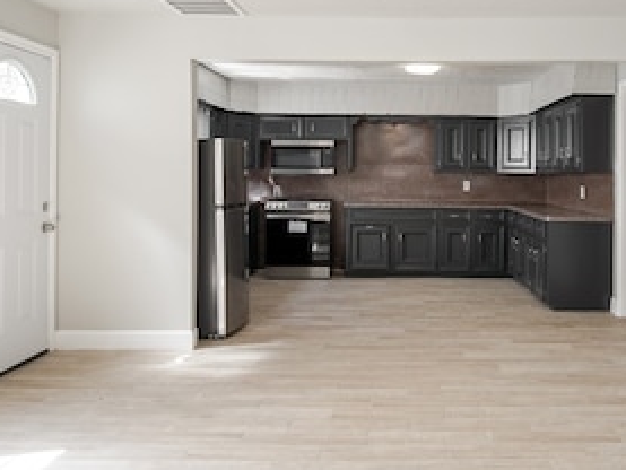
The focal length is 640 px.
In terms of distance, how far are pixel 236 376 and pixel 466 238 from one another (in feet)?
13.8

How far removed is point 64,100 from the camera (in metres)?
4.75

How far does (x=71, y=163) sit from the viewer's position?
4787 millimetres

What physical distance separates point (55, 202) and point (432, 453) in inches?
126

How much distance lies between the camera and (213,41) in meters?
4.62

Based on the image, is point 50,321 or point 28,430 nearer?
point 28,430

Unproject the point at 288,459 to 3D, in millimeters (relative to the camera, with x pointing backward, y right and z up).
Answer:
(-3005, -90, -989)

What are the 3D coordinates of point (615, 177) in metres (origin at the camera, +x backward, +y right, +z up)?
(-5.54, 2.77, 0.53)

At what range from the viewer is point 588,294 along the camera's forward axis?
5.69 m

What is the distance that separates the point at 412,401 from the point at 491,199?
505cm

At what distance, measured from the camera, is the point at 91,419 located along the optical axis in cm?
360

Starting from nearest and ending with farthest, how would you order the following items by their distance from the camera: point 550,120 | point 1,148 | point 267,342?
1. point 1,148
2. point 267,342
3. point 550,120

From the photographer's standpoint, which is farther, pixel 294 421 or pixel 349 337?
pixel 349 337

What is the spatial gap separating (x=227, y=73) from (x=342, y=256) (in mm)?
2634

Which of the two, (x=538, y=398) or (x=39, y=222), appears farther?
(x=39, y=222)

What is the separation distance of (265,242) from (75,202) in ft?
11.2

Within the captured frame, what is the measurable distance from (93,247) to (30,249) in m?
0.41

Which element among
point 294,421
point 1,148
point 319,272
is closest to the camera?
point 294,421

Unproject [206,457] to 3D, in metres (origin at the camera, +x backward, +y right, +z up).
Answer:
(-3.07, -0.45, -0.98)

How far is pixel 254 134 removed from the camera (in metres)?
8.15

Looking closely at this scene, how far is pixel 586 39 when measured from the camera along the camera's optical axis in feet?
14.1

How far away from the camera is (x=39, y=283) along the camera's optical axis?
4.70 meters

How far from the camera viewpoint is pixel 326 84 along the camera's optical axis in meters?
7.95
